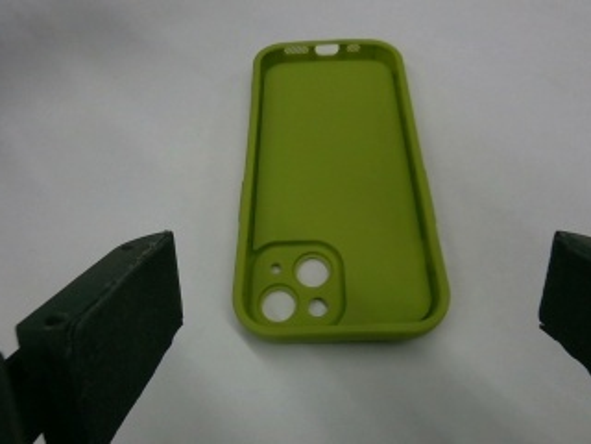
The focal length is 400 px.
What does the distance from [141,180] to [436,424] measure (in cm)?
15.7

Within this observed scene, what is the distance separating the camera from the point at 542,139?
0.612 feet

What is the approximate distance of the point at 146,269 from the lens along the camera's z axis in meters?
0.079

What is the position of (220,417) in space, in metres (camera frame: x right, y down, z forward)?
(-0.024, 0.065, 0.135)

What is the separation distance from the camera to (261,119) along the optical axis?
202 mm

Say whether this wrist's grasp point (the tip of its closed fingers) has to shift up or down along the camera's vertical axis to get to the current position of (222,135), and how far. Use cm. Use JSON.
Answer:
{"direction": "up", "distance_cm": 4.9}

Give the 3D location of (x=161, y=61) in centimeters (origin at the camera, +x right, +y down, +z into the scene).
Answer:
(-7.5, -9.1, 23.2)

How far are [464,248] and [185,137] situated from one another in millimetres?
140

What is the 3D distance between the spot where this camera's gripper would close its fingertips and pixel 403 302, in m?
0.050

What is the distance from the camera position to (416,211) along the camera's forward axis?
16.9 cm

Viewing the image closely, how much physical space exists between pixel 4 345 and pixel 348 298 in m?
0.126

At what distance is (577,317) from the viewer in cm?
7.9

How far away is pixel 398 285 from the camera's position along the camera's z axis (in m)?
0.152

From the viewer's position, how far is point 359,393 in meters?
0.135

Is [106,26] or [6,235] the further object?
[106,26]

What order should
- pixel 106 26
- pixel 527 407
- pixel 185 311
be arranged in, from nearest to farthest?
pixel 527 407, pixel 185 311, pixel 106 26

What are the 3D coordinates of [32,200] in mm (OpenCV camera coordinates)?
(-117, -10, 187)

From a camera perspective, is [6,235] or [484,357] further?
[6,235]

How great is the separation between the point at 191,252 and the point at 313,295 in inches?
2.12

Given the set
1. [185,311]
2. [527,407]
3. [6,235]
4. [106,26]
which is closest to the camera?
[527,407]

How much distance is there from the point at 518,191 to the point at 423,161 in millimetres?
44

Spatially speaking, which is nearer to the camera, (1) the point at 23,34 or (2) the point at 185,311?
(2) the point at 185,311

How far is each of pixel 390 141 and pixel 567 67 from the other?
0.118 meters

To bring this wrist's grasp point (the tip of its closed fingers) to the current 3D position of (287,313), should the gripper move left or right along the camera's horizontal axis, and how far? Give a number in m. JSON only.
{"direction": "left", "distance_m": 0.020}

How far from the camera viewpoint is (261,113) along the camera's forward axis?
204 millimetres

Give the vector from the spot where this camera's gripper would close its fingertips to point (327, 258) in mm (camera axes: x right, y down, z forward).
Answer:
(-4, 8, 49)

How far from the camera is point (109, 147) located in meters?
0.201
